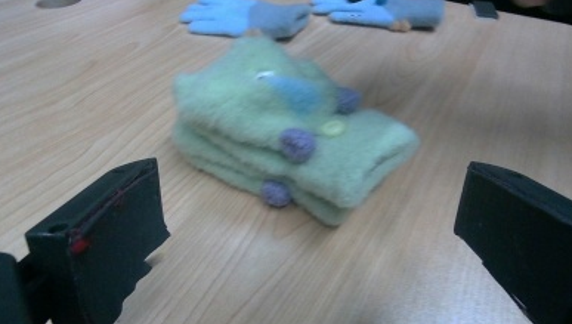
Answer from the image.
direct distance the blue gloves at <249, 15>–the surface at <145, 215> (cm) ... 27.5
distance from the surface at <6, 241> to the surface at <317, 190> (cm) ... 14.6
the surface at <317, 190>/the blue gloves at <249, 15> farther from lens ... blue gloves at <249, 15>
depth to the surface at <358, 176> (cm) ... 13.6
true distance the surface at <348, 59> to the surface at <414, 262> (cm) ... 18.5
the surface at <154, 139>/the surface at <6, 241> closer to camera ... surface at <6, 241>
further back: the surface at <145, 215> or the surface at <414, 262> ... surface at <414, 262>
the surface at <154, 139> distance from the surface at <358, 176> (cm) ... 13.0
